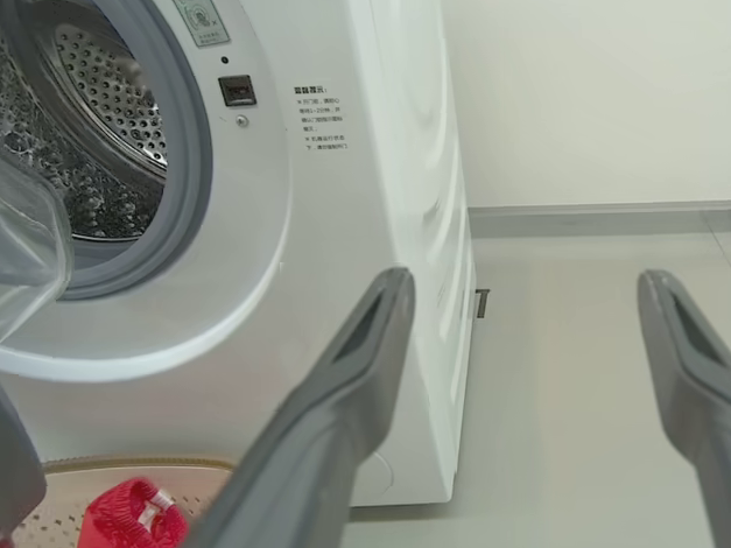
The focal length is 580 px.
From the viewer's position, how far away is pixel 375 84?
1.250 ft

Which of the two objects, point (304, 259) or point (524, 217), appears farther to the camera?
point (524, 217)

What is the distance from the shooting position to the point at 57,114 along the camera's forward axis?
77.4 cm

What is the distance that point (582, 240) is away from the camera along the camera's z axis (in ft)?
3.356

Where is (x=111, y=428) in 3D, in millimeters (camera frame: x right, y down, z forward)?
(-225, 139, 593)

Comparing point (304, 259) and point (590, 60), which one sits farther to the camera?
point (590, 60)

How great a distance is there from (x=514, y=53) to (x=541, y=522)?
0.667m

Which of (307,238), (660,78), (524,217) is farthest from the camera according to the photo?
(524,217)

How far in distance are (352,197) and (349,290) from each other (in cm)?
8.0

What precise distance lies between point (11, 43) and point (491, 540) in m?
0.773

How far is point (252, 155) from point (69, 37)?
0.466 meters

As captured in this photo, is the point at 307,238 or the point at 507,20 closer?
the point at 307,238

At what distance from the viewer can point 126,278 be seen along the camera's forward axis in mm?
512

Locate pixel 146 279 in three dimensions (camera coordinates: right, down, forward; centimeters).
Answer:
(-17.2, 0.3, 51.5)

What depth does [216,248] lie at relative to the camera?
0.483 m

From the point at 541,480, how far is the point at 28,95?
739 mm

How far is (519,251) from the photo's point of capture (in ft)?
3.371

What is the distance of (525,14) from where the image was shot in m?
0.818

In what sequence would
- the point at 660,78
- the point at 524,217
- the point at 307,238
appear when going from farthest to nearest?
the point at 524,217 → the point at 660,78 → the point at 307,238

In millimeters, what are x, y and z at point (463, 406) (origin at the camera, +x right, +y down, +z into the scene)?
(124, 169, 733)

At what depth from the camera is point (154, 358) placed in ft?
1.811

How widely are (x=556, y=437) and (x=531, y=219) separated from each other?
0.565 m

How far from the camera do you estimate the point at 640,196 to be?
0.941 m
